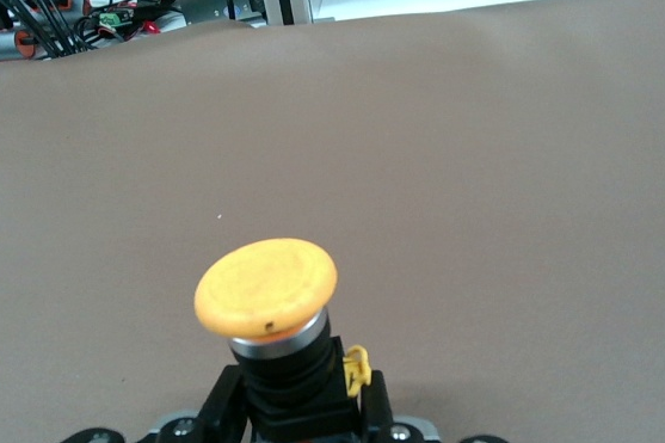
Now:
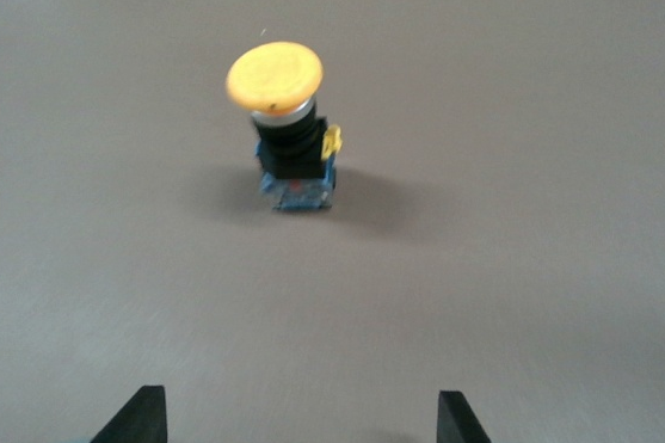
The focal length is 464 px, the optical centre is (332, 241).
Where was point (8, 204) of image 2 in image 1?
out of view
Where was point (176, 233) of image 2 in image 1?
out of view
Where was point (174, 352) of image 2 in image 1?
out of view
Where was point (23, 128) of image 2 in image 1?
out of view
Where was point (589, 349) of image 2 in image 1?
out of view
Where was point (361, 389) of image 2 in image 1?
out of view
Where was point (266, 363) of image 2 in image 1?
out of view
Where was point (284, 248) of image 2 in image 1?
out of view
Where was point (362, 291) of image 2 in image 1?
out of view
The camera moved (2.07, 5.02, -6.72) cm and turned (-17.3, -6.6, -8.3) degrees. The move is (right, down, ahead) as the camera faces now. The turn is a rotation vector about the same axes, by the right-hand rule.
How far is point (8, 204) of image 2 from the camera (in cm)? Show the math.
Same point in image 1: out of view, so can't triangulate
Depth by eye ≈ 26.9 cm
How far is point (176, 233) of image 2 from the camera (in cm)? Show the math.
Same point in image 1: out of view, so can't triangulate
Depth by eye ≈ 24.2 cm
